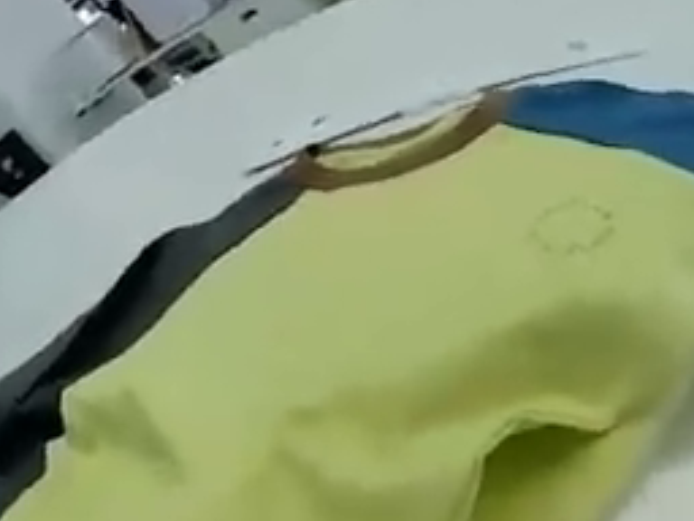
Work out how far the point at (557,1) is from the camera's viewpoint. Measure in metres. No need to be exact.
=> The depth is 0.47 metres.
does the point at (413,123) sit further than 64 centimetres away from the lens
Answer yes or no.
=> No
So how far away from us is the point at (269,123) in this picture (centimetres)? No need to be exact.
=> Close to 51 centimetres.
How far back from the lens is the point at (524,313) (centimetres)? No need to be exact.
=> About 17 centimetres.
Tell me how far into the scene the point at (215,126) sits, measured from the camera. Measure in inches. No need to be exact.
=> Looks like 24 inches.
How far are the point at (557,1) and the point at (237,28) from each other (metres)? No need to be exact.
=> About 1.92 metres.
